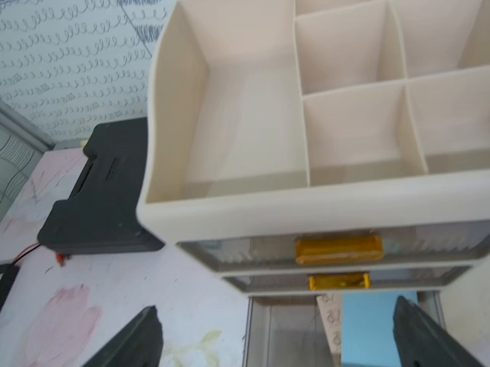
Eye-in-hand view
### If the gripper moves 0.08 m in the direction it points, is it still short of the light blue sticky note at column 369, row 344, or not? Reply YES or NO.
YES.

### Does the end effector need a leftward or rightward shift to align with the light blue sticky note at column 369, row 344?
Right for the light blue sticky note at column 369, row 344.

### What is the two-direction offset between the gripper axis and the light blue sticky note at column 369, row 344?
Shift 0.094 m to the right and 0.179 m down.

